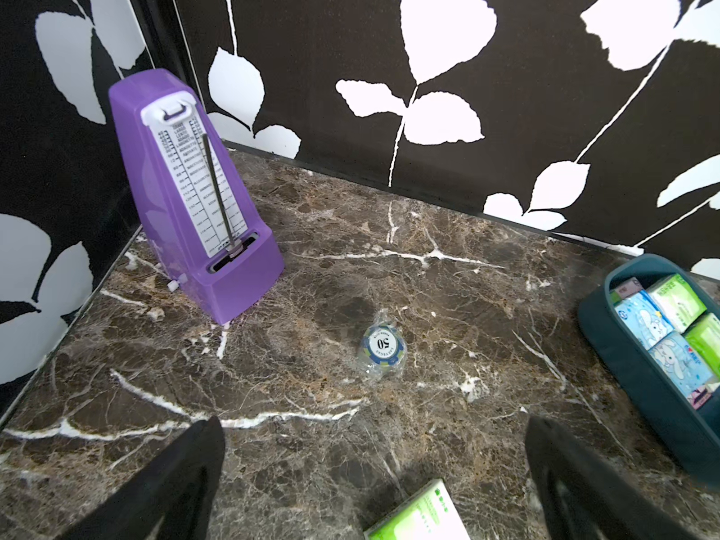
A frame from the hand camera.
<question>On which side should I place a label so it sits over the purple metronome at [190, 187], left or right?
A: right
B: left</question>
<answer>B: left</answer>
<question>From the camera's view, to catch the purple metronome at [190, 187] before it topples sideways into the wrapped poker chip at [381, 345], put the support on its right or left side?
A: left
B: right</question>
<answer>B: right</answer>
